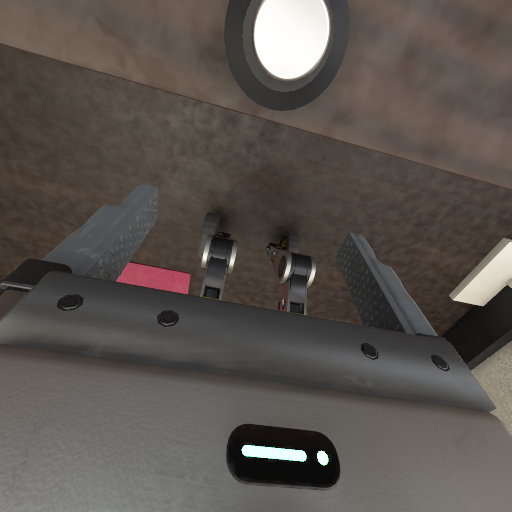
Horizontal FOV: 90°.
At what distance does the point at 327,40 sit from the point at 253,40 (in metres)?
0.056

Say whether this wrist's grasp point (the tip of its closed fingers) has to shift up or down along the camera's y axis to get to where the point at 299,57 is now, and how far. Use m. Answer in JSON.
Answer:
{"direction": "up", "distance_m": 0.137}

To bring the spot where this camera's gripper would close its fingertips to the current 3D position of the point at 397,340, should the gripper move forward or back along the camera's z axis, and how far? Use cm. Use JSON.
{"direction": "back", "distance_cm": 8.1}

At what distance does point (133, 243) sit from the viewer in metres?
0.117

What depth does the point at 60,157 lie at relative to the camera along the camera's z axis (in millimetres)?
1038

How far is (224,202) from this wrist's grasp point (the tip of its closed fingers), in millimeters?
1030

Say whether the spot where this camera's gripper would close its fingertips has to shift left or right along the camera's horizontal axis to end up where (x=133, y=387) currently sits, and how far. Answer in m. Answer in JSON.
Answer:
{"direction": "left", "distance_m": 0.020}

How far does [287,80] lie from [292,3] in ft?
0.149

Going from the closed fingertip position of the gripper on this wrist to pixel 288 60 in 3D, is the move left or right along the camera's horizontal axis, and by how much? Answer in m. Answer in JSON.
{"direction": "right", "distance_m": 0.026}

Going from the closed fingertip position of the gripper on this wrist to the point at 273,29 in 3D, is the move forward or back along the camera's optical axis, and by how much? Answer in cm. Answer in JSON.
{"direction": "forward", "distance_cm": 3.9}

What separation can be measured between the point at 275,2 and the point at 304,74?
4.9 cm

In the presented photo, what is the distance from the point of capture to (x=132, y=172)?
42.20 inches

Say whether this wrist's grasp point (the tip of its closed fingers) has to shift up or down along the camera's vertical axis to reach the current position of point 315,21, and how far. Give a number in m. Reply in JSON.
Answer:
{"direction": "up", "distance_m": 0.154}

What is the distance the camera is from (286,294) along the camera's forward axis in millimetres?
738

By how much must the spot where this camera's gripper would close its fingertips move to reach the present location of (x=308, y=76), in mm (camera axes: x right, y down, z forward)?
(48, -143, 79)

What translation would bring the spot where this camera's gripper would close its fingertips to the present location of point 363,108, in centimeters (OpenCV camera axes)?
(12.2, -14.8, 13.7)

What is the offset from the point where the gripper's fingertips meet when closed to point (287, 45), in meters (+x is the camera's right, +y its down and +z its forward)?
(0.025, -0.143, 0.045)

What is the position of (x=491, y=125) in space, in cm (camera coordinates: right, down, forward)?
(27.3, -15.1, 29.7)

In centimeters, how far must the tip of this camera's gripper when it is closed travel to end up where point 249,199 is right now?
101.5

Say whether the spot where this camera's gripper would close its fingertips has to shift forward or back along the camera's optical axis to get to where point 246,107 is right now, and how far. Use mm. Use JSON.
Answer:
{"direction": "forward", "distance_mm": 137}
